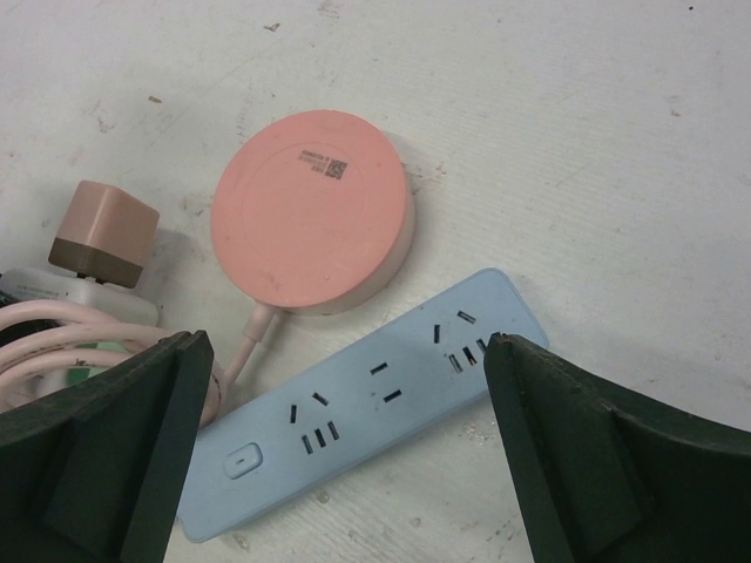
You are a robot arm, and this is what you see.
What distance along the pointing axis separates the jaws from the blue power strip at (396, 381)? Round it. 0.02 m
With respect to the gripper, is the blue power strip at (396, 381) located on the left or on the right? right
